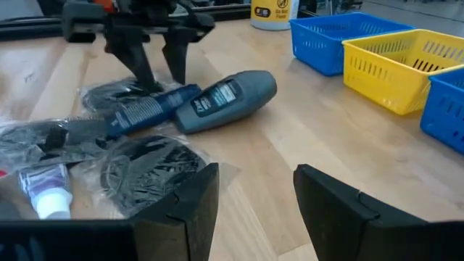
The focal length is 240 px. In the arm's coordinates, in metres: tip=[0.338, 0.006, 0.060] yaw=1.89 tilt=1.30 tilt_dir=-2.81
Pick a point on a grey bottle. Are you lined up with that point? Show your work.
Grey bottle: at (228, 98)
Spot straight below the gripper: (255, 250)
Error right in the image ≈ -0.016 m
Error up in the image ≈ 0.129 m
Image right, in the arm's axes = (cos(yaw), sin(yaw)) = (cos(1.89), sin(1.89)) = (-0.314, 0.949)
Image up, in the arm's axes = (-sin(yaw), cos(yaw)) = (-0.949, -0.314)
Move = error right × image right + error up × image up = -0.016 × (-0.314, 0.949) + 0.129 × (-0.949, -0.314) = (-0.117, -0.056) m
Goal = tip + move = (0.338, 0.006) + (-0.117, -0.056) = (0.221, -0.050) m
Distance to move = √((-0.117)² + (-0.056)²) = 0.130 m
Lined up (within 0.02 m)? 0.130 ≥ 0.02, so no
